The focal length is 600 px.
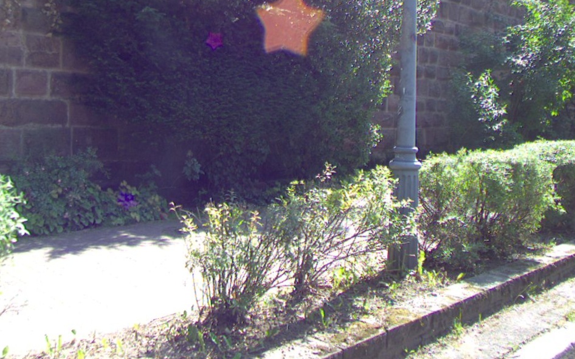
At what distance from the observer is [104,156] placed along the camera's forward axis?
8.38 meters

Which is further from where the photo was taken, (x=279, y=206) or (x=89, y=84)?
(x=279, y=206)

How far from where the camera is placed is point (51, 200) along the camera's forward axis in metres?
6.21

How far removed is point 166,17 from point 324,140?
3.43 m

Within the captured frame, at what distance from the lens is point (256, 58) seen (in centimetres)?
849

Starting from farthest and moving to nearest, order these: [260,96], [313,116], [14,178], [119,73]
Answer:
[313,116] → [260,96] → [119,73] → [14,178]

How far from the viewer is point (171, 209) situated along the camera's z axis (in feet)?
26.0

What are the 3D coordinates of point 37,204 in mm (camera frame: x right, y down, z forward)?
(-2617, 276, 6062)

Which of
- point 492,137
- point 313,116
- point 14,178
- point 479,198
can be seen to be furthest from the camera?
point 492,137

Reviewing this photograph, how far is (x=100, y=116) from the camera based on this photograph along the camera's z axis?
26.2ft

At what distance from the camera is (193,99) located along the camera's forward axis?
305 inches

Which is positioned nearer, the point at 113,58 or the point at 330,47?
the point at 113,58

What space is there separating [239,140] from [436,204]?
332 centimetres

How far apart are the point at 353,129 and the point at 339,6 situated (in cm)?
194

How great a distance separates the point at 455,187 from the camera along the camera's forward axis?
18.6 feet

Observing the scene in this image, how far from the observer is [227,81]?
8.10m

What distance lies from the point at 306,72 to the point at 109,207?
3794 millimetres

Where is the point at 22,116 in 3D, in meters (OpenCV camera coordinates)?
(-3.39, -0.75, 7.26)

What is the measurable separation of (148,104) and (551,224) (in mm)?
4729

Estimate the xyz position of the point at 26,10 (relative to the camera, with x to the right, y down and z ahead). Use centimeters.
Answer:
(-333, -208, 716)

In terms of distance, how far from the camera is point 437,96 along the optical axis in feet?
54.0

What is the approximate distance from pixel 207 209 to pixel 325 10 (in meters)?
3.40

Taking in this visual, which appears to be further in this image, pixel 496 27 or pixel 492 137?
pixel 496 27
